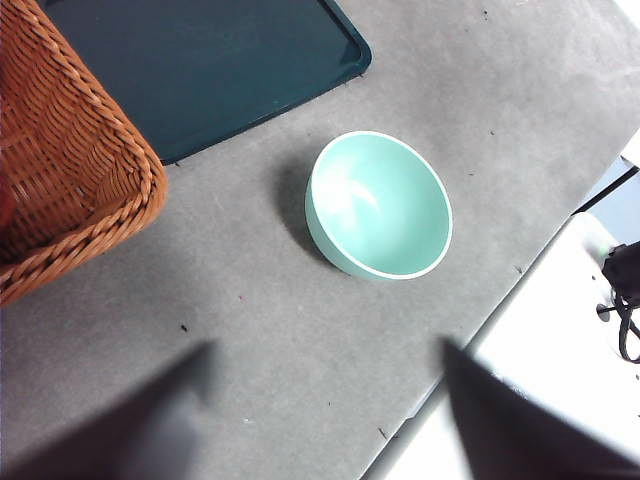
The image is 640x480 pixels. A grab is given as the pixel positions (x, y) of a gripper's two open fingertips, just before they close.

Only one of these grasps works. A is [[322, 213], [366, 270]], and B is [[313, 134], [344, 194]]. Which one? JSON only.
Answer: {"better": "B", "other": "too_narrow"}

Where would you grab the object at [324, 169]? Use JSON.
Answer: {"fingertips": [[378, 234], [423, 287]]}

